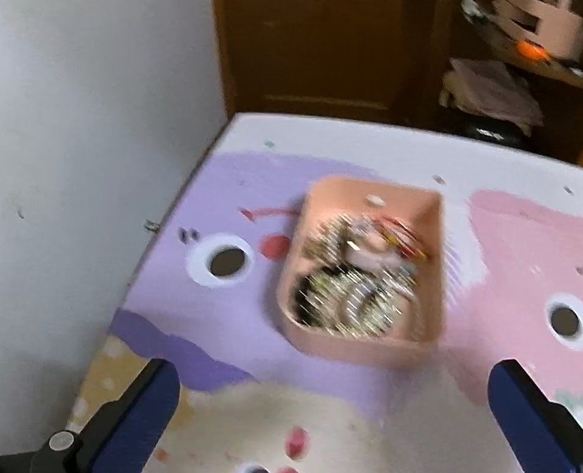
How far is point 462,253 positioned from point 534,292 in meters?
0.089

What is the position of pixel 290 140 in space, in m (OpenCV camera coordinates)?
(-0.003, -0.134, 0.511)

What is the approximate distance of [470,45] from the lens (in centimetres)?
117.1

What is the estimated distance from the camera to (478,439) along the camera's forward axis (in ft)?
0.755

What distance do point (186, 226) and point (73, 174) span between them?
0.572m

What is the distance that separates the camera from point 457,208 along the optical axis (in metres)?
0.408

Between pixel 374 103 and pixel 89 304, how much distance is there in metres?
1.307

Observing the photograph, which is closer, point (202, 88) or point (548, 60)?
point (548, 60)

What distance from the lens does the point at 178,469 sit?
23.0 cm

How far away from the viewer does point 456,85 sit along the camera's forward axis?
3.677 feet

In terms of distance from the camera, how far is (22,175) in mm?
619

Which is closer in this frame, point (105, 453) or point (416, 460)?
point (105, 453)

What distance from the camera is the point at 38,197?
0.674 m

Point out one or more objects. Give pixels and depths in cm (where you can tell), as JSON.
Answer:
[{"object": "jewelry", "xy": [362, 284], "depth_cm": 31.7}, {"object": "pink tray", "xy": [428, 332]}]

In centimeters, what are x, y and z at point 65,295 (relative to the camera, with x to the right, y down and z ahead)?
(-56.2, 13.4, 79.4)

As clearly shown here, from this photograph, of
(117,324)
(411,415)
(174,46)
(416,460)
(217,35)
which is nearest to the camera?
(416,460)

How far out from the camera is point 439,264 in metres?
0.305

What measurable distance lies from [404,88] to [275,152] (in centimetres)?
114.8
